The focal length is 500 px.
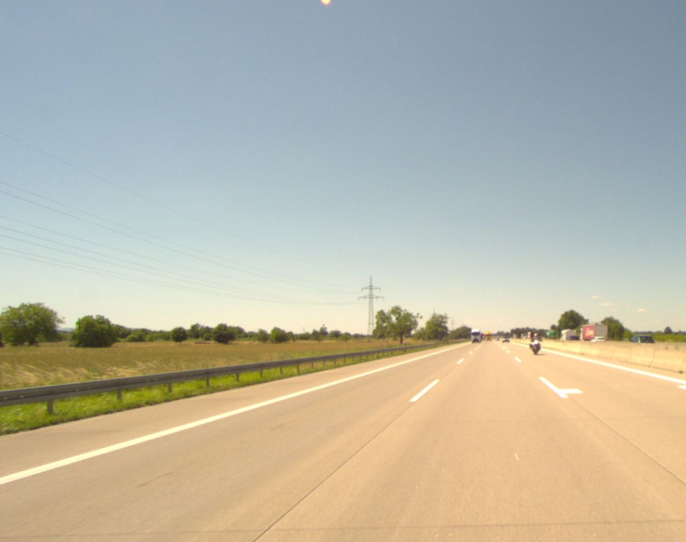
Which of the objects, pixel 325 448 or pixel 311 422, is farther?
pixel 311 422

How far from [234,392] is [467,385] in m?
7.80

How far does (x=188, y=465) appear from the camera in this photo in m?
7.53

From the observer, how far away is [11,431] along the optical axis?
36.9 ft

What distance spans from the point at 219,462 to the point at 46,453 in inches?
135

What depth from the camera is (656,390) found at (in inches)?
464

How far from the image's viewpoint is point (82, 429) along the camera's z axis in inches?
465

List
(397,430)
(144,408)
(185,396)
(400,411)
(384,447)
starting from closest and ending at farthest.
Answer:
(384,447) < (397,430) < (400,411) < (144,408) < (185,396)

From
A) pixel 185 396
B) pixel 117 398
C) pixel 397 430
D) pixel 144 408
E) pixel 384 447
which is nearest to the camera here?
pixel 384 447

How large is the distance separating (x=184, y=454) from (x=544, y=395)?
854 centimetres

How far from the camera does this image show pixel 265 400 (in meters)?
15.0

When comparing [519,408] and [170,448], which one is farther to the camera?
[519,408]

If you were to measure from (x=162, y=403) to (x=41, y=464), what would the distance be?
6.65 m

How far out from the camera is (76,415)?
1347 centimetres

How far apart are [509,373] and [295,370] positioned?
39.7 feet

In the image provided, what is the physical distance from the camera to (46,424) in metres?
11.8

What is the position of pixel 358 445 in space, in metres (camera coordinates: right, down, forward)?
(0.26, 2.73, 7.84)

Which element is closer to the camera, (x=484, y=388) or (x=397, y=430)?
(x=397, y=430)

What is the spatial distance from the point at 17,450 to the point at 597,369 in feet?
63.0

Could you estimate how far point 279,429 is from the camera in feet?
32.5

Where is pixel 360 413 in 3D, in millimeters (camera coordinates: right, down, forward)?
(421, 3173, 11194)

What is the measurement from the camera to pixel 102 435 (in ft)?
35.4

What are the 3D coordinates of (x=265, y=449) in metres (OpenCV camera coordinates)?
(-1.11, 2.74, 7.96)
